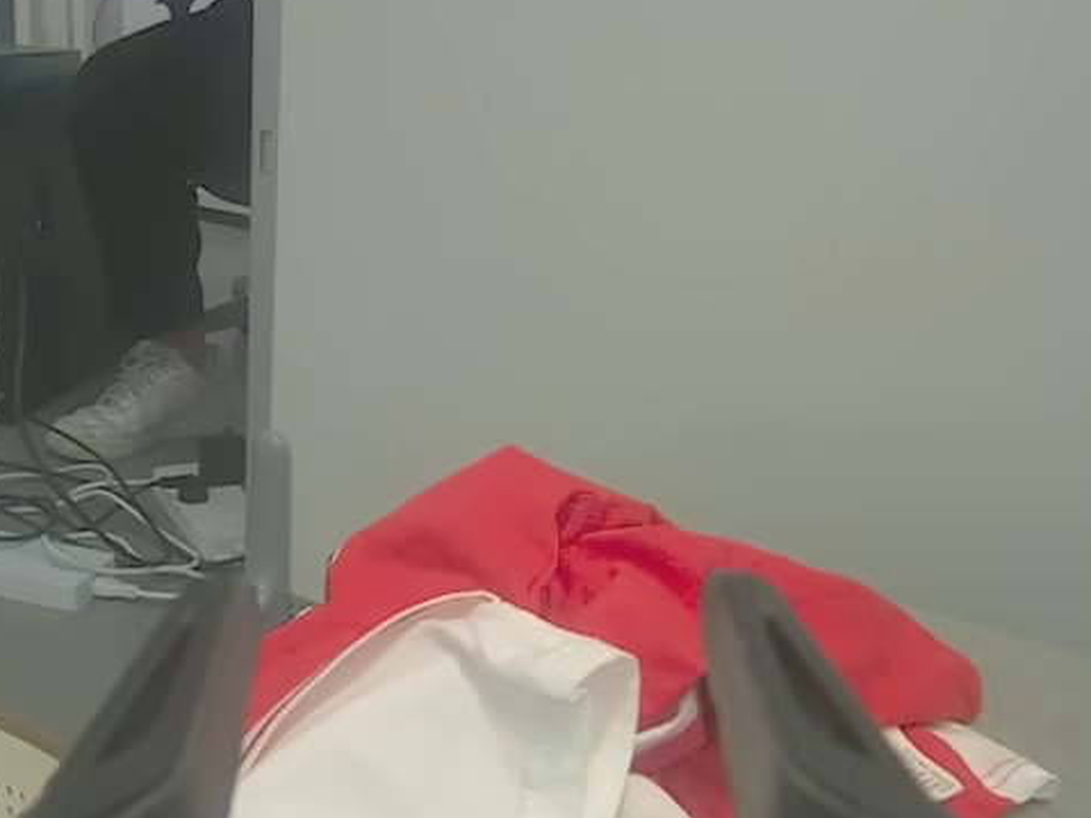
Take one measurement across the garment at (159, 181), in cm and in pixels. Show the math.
Real span ≈ 39.6 cm
Opposite edges: (156, 336), (163, 24)
Span in the image = √((163 − 156)² + (336 − 24)²) = 312 px
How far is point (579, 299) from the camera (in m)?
0.83
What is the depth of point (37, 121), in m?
1.19
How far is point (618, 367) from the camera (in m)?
0.83
